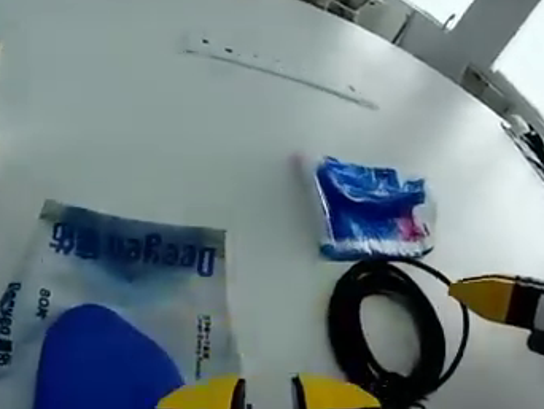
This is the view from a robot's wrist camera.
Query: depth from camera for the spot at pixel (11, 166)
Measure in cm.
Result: 17.3cm
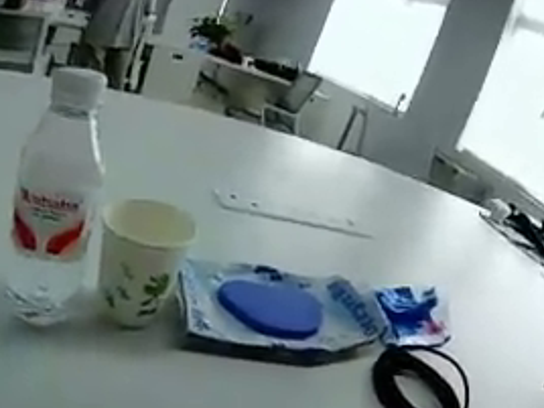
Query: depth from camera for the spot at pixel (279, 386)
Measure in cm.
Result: 31.2cm
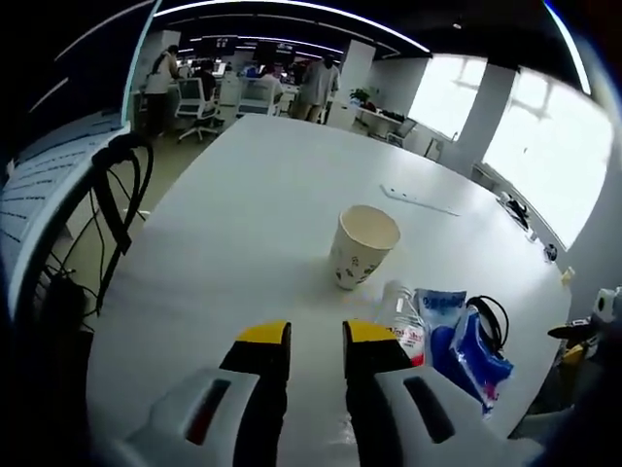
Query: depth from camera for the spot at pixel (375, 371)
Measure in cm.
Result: 6.2cm
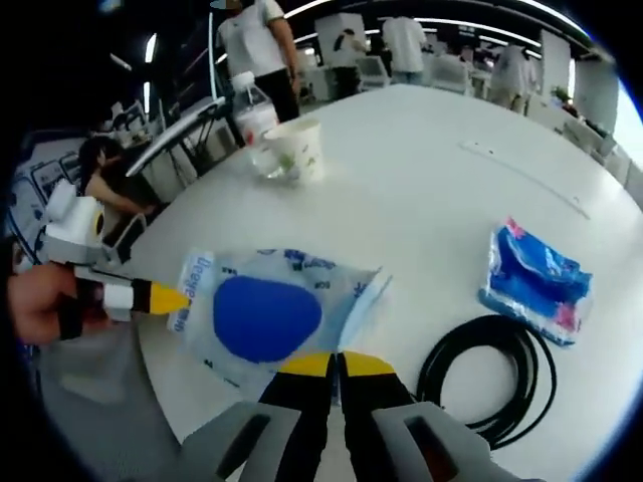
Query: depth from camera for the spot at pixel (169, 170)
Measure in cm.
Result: 116.3cm
